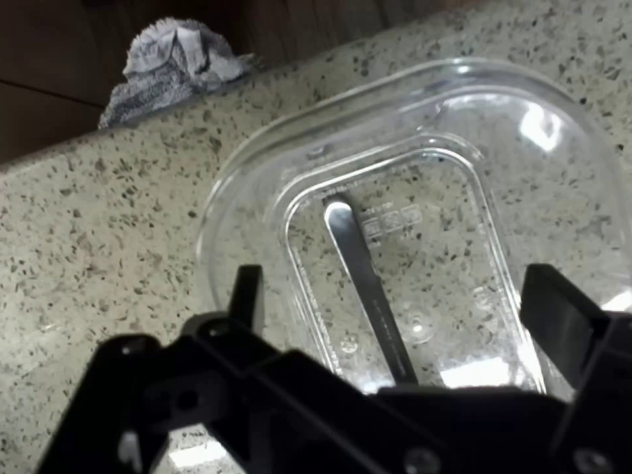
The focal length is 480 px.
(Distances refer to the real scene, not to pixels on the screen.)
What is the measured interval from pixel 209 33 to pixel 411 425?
274 mm

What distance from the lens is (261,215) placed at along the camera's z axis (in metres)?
0.226

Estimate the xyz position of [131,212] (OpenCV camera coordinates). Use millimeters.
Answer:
(-88, -11, 228)

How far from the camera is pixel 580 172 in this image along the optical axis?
21.7cm

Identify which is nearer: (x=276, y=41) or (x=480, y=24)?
(x=480, y=24)

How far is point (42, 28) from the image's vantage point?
74.2cm

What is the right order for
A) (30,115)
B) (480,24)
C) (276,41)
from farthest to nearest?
(276,41) > (30,115) > (480,24)

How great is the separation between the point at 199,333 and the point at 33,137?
2.165 ft

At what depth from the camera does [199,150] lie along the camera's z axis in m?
0.223

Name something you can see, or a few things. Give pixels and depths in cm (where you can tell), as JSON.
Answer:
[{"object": "clear plastic container", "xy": [579, 198]}, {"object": "metal utensil", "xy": [365, 276], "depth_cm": 22.7}, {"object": "grey cloth", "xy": [178, 68], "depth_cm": 30.5}]

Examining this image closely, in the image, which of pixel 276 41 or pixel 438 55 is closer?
pixel 438 55

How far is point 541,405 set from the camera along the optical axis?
95mm

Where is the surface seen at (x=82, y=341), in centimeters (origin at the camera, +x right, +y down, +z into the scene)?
(-11.6, 5.2, 23.8)

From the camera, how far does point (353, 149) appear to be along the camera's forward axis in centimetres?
22.0

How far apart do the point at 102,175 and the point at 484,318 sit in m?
0.193

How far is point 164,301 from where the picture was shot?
23.4 centimetres

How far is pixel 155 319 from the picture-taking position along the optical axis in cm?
23.5

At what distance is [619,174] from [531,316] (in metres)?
0.103
